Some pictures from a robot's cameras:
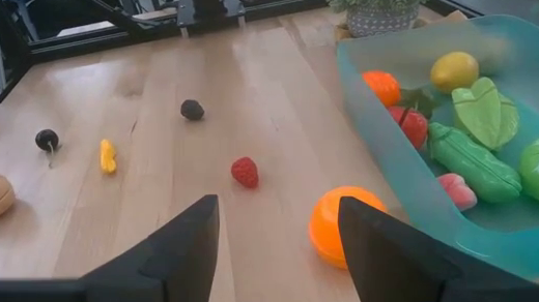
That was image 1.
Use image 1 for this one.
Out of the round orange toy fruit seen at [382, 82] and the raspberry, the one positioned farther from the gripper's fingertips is the round orange toy fruit.
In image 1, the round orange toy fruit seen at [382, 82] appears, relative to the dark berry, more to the right.
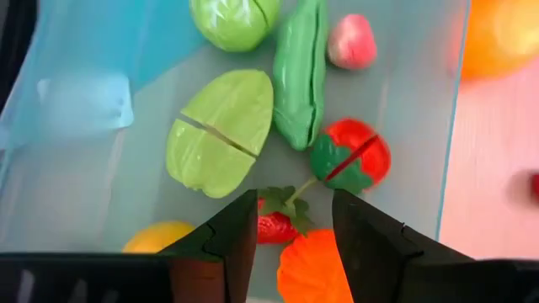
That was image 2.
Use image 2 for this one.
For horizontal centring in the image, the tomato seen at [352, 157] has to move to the left.
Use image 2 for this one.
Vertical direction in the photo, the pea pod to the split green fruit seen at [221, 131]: down.
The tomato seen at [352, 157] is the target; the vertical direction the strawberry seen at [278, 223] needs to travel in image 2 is up.
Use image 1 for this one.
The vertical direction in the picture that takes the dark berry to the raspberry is down.
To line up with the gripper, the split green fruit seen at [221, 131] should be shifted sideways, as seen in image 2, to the right.
